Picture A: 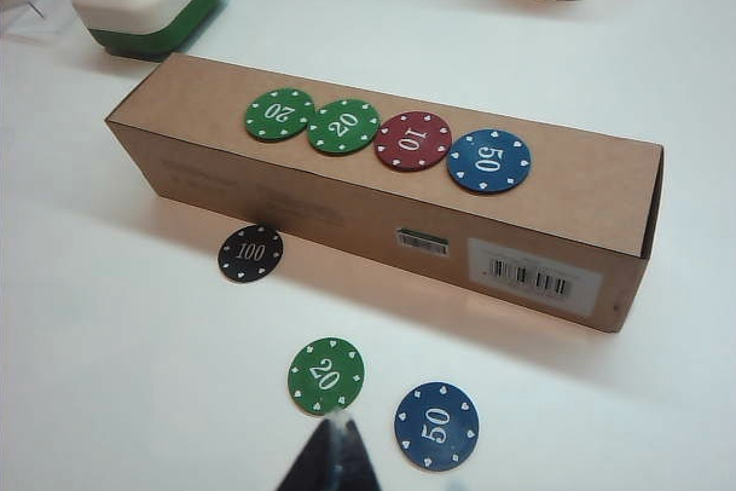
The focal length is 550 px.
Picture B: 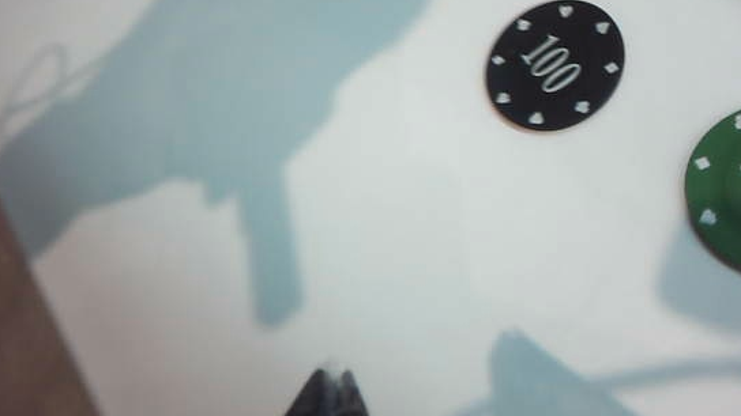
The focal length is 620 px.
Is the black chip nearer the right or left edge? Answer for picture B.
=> right
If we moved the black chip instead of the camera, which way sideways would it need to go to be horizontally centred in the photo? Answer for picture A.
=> right
